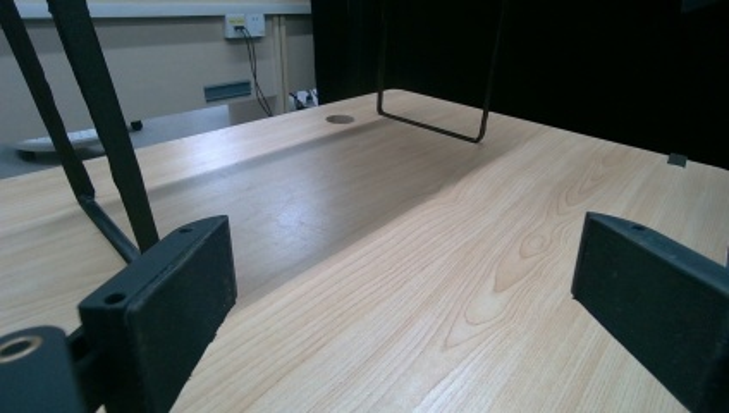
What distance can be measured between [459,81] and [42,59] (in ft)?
4.57

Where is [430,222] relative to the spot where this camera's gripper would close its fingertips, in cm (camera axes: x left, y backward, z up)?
(-6.1, -28.5, -0.9)

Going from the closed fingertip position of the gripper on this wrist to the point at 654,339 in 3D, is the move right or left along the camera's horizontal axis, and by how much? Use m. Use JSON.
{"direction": "right", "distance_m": 0.049}

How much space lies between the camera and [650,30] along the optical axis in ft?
2.68

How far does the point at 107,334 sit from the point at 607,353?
29.9 centimetres

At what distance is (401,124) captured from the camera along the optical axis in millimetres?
679

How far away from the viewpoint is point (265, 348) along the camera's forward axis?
0.25m

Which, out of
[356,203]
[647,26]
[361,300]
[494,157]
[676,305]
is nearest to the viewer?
[676,305]

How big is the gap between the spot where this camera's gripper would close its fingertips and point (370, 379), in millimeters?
158

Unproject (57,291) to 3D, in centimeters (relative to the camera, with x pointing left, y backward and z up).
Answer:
(24.1, -29.1, -6.6)

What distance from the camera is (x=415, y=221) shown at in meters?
0.40

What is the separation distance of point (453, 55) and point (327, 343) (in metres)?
1.17

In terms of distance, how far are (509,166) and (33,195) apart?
1.951 ft

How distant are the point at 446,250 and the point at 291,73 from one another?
1.78m

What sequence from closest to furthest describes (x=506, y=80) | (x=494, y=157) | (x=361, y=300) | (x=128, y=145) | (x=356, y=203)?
(x=128, y=145)
(x=361, y=300)
(x=356, y=203)
(x=494, y=157)
(x=506, y=80)

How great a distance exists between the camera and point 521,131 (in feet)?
2.20

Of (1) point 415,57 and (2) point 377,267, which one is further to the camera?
(1) point 415,57

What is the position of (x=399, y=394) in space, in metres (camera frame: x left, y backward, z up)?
(-0.021, -0.226, -0.114)

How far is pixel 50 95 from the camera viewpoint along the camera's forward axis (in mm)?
349

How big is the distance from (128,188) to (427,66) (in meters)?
1.24

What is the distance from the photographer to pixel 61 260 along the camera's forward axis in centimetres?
32.1

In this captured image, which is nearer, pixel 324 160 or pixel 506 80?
pixel 324 160

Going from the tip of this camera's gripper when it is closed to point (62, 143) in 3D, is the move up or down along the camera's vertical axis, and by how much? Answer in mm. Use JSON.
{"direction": "up", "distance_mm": 70}

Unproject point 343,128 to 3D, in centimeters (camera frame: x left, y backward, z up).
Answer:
(3.8, -65.6, 13.9)

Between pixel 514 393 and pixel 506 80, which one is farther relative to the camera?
pixel 506 80

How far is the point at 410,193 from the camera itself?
0.45 m

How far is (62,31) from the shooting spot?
18.3 cm
